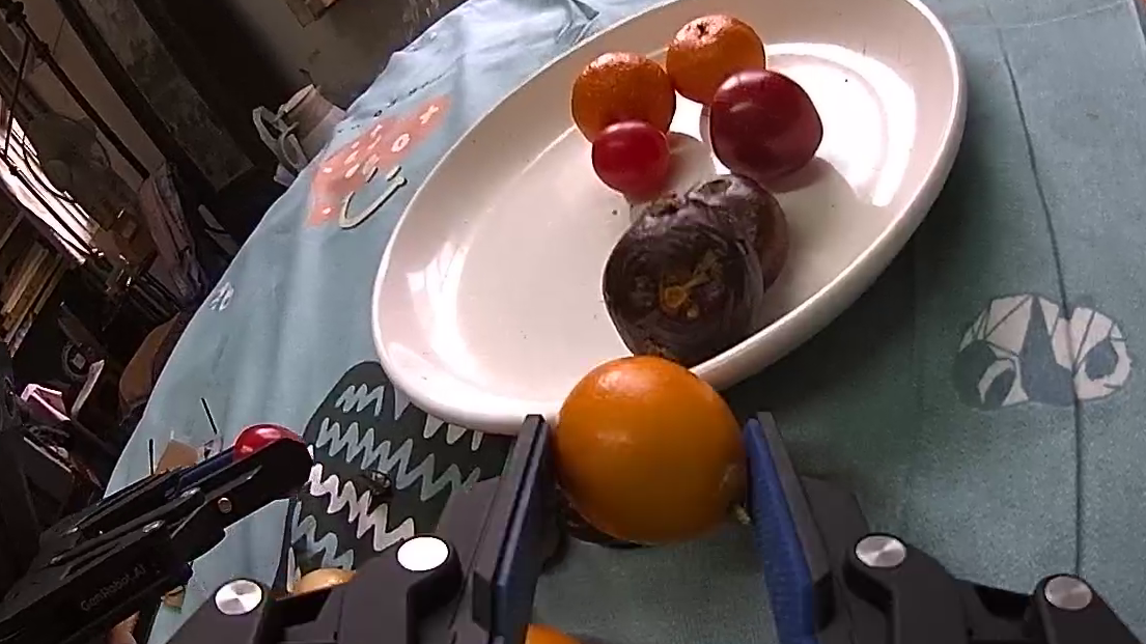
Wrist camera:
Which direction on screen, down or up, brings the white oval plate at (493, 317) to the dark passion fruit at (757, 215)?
up
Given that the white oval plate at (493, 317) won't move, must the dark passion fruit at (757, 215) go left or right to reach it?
left
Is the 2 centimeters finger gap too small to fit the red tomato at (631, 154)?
yes
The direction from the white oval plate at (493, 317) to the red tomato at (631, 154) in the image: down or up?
up
